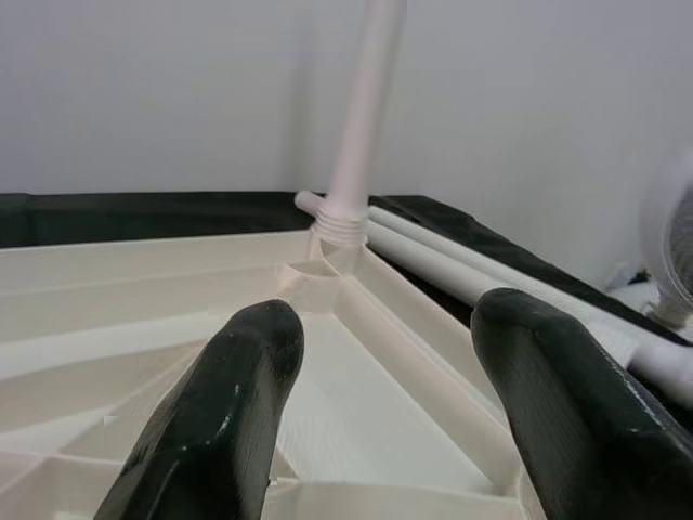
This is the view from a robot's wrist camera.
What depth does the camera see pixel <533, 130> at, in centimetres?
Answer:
79.6 centimetres.
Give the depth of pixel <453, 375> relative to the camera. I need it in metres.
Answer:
I'd estimate 0.293 metres.
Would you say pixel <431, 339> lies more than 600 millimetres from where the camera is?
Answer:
no
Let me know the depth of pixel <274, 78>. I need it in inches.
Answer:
20.3 inches.
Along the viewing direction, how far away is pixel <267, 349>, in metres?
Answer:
0.078 metres from the camera.
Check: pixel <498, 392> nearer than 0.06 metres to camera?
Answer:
no
